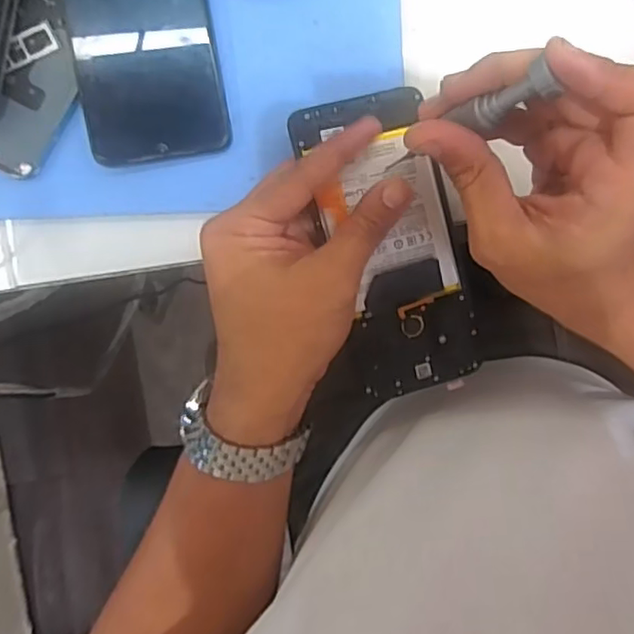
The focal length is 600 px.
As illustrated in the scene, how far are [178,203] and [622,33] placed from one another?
10.89 inches

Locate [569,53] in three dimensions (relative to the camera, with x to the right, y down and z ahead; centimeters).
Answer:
(9.1, -9.5, 19.0)

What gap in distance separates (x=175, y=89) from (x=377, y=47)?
113 mm

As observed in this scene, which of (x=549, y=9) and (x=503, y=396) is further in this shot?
(x=503, y=396)

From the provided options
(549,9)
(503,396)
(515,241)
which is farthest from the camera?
(503,396)

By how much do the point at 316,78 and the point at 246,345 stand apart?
0.505ft

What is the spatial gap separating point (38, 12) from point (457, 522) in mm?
350

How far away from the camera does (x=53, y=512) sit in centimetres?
128.6

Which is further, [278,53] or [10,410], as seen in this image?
[10,410]

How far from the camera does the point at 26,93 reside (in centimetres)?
35.8

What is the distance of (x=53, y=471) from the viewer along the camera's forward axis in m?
1.28

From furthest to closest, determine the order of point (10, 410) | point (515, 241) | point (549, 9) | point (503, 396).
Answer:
point (10, 410) > point (503, 396) > point (549, 9) > point (515, 241)

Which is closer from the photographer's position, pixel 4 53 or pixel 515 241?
pixel 515 241

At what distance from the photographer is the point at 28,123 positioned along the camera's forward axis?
360 millimetres

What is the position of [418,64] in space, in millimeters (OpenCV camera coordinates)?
(61, -149, 330)

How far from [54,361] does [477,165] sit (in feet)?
1.63

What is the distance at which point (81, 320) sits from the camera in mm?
655

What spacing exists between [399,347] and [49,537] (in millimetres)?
1133

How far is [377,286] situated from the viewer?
32.8 centimetres

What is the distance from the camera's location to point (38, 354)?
60.7 centimetres

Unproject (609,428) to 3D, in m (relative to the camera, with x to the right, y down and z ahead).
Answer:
(0.176, 0.066, 0.337)

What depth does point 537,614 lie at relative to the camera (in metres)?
0.23

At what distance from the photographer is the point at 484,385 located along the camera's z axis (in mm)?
403
